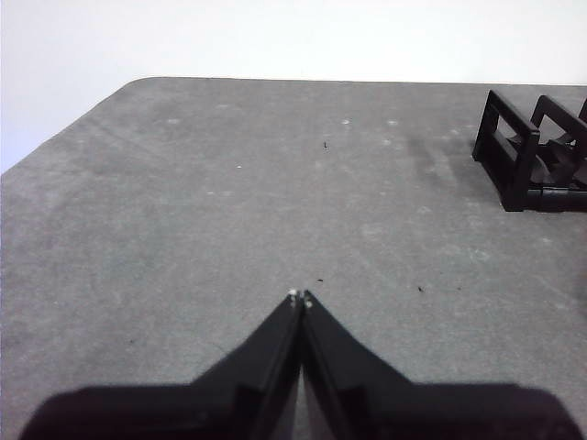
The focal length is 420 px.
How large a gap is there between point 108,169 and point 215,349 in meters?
0.286

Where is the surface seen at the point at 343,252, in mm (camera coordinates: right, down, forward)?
(35, 26, 341)

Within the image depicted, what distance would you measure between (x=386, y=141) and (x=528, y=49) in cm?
37.6

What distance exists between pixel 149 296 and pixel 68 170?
0.783 ft

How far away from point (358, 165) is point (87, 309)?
12.01 inches

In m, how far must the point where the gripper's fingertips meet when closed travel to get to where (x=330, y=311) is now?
0.160

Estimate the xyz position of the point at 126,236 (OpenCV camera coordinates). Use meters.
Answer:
(-0.148, 0.014, 0.354)

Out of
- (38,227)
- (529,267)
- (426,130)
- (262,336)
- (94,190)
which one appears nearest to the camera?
(262,336)

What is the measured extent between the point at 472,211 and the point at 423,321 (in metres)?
0.157

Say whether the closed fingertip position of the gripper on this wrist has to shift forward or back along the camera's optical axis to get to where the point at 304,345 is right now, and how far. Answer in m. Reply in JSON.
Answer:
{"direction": "back", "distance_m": 0.024}

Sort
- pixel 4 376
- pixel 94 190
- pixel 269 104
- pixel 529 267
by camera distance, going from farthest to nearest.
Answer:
pixel 269 104
pixel 94 190
pixel 529 267
pixel 4 376

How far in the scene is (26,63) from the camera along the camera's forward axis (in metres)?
0.732

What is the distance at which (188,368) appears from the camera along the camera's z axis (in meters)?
0.249

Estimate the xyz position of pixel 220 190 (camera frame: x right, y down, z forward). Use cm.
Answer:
(-8.1, -3.1, 42.1)

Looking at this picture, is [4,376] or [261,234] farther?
[261,234]

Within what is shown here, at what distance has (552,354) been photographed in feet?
0.852

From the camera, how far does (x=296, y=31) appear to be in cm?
70.6

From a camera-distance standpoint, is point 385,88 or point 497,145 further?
point 385,88

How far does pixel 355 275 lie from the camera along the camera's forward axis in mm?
318

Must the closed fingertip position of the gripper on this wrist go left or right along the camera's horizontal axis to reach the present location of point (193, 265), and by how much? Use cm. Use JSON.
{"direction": "left", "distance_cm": 8.3}

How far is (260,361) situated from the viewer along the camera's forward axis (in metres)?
0.087

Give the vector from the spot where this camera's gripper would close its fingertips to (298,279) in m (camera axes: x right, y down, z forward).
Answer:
(-0.001, 0.017, 0.182)

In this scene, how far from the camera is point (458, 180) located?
0.443 metres

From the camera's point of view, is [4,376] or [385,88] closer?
[4,376]

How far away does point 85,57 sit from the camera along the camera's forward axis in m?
0.733

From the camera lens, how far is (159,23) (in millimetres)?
705

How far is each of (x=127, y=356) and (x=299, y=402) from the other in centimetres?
11.0
